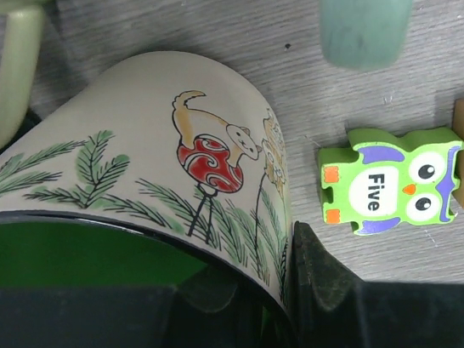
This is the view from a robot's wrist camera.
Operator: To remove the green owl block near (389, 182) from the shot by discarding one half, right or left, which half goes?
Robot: right
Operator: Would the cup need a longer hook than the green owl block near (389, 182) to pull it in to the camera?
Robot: no
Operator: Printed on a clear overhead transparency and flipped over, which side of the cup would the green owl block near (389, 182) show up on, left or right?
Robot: left
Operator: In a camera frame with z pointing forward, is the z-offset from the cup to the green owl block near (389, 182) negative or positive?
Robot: positive
